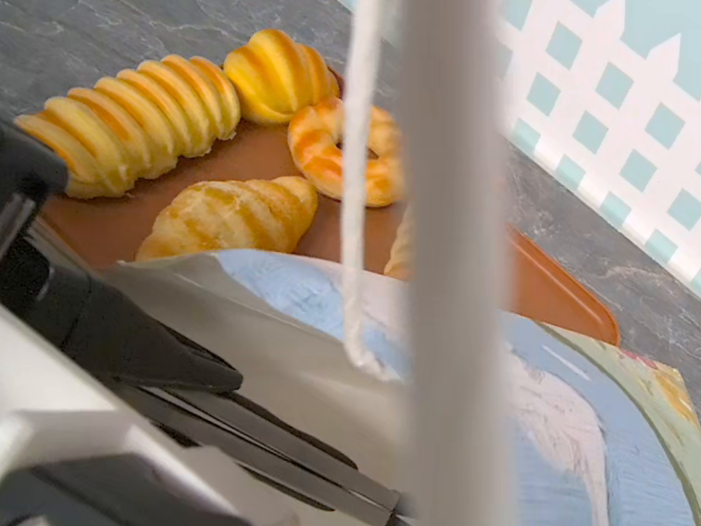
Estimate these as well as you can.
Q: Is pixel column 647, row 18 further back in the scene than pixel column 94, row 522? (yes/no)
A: yes
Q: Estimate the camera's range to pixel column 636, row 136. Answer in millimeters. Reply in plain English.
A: It's roughly 564 millimetres from the lens.
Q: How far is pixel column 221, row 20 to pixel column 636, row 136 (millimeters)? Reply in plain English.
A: Approximately 386 millimetres.
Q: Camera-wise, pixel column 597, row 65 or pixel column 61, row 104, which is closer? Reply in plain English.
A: That's pixel column 61, row 104.
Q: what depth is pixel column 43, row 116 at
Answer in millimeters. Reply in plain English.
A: It's about 466 millimetres away.
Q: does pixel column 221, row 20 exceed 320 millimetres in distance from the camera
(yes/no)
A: yes
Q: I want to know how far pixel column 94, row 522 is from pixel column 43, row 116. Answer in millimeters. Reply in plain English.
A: Close to 397 millimetres.
